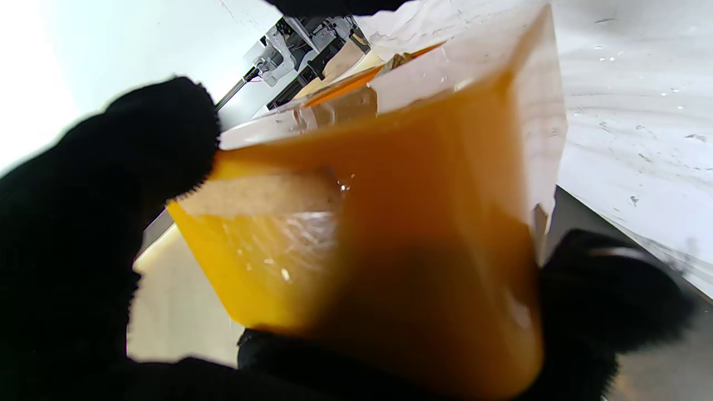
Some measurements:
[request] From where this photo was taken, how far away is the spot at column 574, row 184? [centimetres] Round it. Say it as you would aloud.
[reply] forty-eight centimetres
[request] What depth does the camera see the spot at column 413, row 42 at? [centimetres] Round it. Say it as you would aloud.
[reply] sixty-one centimetres
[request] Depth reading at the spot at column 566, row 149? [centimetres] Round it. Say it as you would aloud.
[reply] forty-two centimetres
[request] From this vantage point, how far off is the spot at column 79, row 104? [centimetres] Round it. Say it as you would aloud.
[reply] one hundred four centimetres
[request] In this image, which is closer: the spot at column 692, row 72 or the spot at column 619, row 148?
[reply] the spot at column 692, row 72
